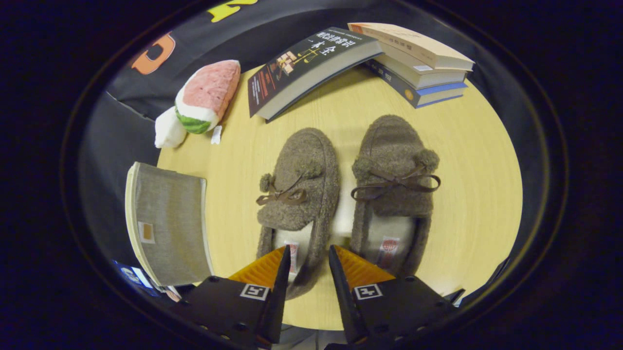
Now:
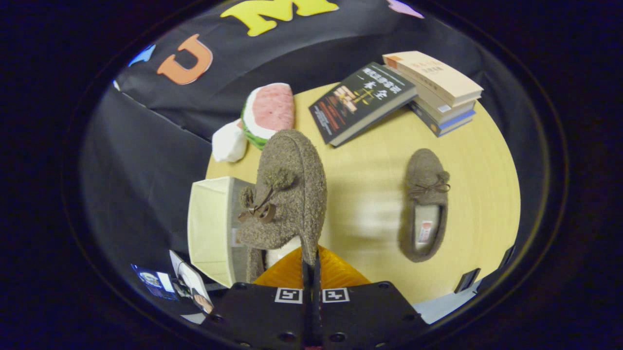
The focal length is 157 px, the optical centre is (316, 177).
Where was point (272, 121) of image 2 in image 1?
[199, 97]
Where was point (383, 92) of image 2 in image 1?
[332, 48]
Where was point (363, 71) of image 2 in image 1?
[316, 35]
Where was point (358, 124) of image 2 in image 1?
[292, 87]
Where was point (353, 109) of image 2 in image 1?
[289, 70]
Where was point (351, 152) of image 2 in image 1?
[287, 126]
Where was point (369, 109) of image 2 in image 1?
[308, 67]
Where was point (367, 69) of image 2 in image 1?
[322, 33]
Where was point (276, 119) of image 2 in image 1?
[204, 94]
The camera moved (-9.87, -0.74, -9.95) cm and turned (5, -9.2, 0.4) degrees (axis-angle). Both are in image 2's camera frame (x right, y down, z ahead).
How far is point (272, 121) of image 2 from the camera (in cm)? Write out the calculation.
Same point in image 1: (199, 97)
Lens distortion: too large to triangulate
Depth: about 37.5 cm
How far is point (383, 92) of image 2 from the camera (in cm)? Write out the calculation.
Same point in image 1: (332, 48)
Lens distortion: too large to triangulate
Depth: about 27.4 cm
